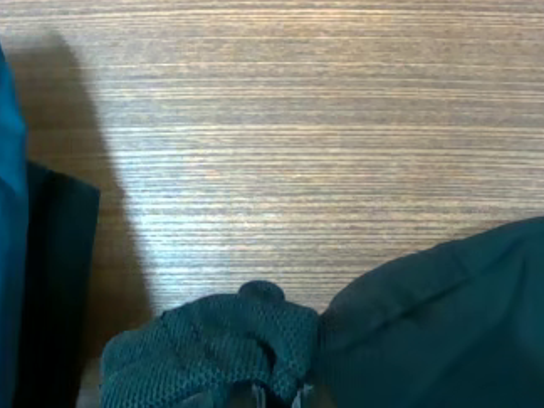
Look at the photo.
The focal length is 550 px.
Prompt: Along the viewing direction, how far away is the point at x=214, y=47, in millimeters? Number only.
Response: 291

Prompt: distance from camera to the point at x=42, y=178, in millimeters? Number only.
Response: 257

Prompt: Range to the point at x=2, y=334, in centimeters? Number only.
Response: 19.0

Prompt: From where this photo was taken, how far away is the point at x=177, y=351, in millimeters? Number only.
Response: 106

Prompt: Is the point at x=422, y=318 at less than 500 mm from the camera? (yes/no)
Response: yes

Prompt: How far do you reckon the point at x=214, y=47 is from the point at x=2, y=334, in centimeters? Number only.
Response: 17.5

